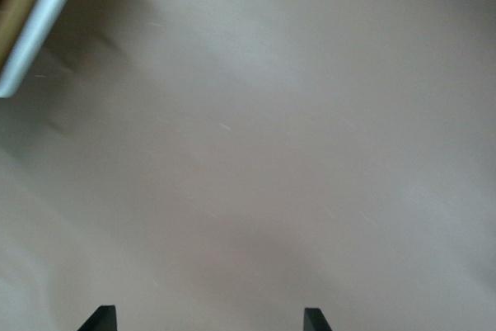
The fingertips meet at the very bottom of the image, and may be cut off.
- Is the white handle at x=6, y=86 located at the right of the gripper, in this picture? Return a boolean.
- false
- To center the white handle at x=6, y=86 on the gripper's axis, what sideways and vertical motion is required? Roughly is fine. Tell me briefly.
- You'd move 0.27 meters left and 0.17 meters up.
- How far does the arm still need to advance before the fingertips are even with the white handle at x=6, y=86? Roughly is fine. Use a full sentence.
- Along the tool axis, the white handle at x=6, y=86 sits beyond the tool tip by 0.26 meters.
